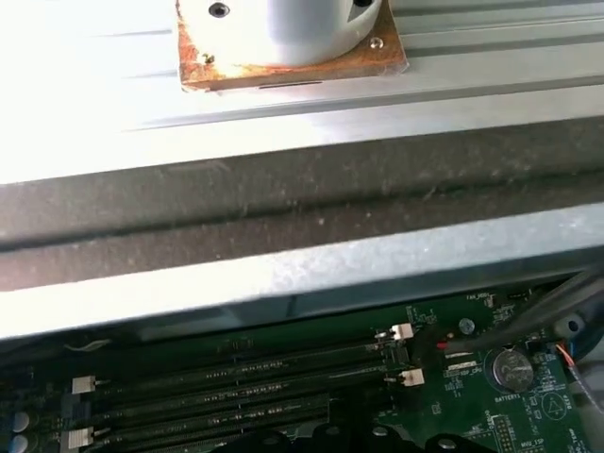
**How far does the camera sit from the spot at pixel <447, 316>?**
0.19 metres.

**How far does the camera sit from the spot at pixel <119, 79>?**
0.26 metres.

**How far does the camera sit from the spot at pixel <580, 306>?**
0.12 metres.

